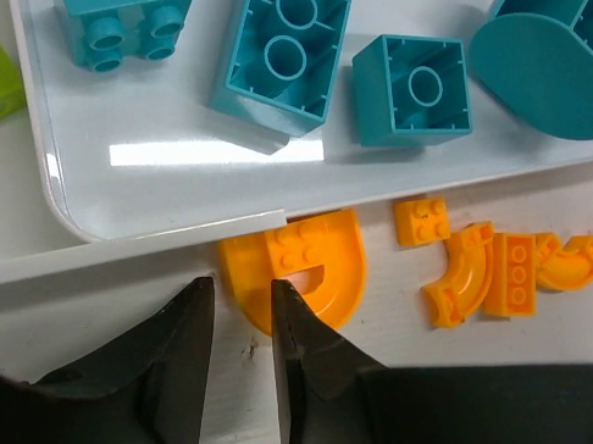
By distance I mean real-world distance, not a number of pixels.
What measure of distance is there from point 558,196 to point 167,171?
0.542ft

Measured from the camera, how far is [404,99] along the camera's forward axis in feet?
0.518

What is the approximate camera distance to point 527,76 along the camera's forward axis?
0.176m

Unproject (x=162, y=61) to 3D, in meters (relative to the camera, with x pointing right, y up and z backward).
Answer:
(-0.042, 0.050, -0.148)

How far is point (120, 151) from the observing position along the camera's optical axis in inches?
5.55

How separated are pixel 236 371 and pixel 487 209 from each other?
118 millimetres

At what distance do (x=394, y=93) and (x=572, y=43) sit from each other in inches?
2.22

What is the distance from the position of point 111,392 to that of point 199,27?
5.00 inches

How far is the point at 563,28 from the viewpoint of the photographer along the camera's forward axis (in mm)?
154

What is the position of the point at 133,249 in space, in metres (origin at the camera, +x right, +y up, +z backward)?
(-0.036, -0.006, -0.104)

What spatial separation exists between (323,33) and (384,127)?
1.35 inches

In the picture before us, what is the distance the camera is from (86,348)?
13.8cm

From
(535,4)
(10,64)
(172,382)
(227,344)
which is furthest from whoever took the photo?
(535,4)

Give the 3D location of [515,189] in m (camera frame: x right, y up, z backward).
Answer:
(0.090, 0.013, -0.202)

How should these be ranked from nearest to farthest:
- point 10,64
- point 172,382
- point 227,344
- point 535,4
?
point 172,382 < point 10,64 < point 227,344 < point 535,4

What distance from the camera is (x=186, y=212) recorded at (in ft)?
0.483

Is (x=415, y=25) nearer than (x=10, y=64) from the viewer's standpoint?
No

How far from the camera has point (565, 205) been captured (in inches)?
8.35

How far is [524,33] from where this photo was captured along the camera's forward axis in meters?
0.162

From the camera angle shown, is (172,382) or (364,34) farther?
(364,34)

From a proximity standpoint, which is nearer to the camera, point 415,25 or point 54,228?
point 54,228

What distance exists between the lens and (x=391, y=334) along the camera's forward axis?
0.176m

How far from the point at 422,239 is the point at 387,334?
0.037 m
